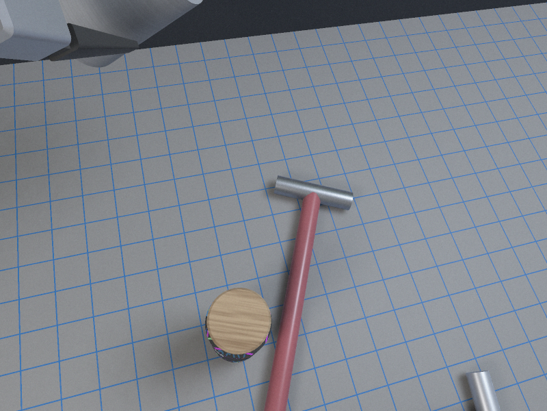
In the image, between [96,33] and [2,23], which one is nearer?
[2,23]

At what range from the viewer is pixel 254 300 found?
36.4 cm

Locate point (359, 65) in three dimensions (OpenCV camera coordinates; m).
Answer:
(0.149, -0.243, 0.692)

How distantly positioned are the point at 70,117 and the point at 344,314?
486 millimetres

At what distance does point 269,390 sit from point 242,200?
0.249m

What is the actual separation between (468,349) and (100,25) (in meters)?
0.552

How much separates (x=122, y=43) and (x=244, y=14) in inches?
15.52

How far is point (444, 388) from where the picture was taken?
0.497 meters

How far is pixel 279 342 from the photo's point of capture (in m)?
0.478

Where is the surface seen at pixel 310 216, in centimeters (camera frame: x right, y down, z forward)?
(5.0, 1.5, 54.2)

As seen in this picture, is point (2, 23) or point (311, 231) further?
point (311, 231)

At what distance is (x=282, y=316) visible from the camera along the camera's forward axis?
49.4cm

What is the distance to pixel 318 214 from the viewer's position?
0.556 meters

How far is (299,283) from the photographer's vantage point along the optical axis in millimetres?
504

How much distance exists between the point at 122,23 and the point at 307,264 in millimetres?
341

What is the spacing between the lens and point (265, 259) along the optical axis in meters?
0.539

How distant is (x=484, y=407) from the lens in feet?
1.548

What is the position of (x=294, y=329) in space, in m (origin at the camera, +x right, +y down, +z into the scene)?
(0.025, 0.151, 0.483)

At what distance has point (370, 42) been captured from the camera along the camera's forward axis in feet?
2.349

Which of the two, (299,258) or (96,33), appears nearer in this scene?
(96,33)

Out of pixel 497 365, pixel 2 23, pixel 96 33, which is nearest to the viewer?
pixel 2 23

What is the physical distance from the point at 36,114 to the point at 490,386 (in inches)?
28.17

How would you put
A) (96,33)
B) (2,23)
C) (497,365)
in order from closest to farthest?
(2,23) → (96,33) → (497,365)
